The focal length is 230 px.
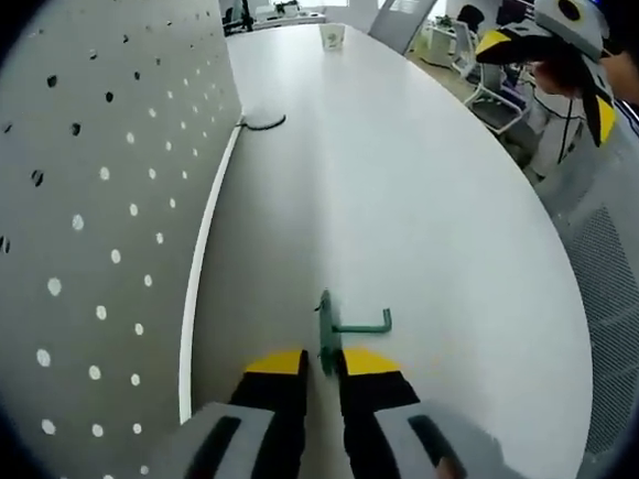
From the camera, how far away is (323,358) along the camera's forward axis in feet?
0.362

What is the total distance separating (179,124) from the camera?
0.122 m

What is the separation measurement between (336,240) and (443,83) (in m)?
3.405

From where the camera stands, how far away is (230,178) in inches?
7.92

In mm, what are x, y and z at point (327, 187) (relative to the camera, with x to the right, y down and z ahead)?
(7, -43, 189)

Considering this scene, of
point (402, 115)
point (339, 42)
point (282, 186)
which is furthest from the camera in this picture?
point (339, 42)

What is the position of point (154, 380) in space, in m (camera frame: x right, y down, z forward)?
(-0.085, 0.072, 0.081)

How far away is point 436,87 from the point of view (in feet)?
1.101

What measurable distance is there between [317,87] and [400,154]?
0.201m

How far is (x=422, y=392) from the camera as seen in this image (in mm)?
105

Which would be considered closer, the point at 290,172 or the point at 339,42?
the point at 290,172

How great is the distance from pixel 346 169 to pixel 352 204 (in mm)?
42

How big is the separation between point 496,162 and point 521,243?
12.0cm

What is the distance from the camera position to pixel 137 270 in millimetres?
87

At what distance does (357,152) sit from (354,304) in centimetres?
14.7

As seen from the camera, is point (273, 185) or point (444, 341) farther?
point (273, 185)

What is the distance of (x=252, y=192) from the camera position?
0.190 metres

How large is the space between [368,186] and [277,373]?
156 millimetres

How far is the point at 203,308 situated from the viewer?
137 mm

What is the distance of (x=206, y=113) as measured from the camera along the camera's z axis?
161 mm

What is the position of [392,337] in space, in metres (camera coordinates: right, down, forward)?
(0.043, 0.058, 0.125)

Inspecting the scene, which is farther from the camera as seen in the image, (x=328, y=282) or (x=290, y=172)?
(x=290, y=172)

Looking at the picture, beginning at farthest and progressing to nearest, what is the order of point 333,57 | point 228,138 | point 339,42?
point 339,42
point 333,57
point 228,138
